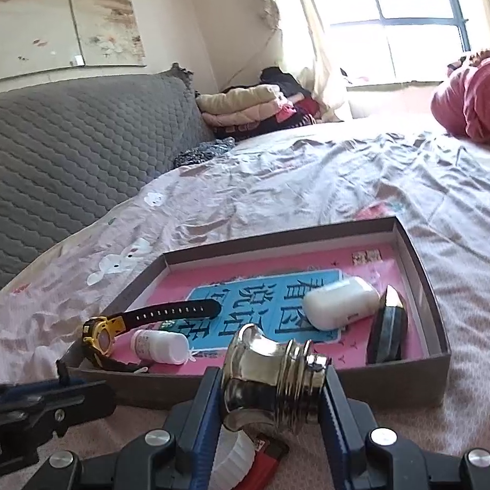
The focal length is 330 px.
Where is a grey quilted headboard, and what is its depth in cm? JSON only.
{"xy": [63, 138], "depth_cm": 84.1}
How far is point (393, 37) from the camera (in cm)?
244.3
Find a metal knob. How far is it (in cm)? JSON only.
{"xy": [273, 383], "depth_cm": 10.3}
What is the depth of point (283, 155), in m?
0.897
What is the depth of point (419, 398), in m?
0.169
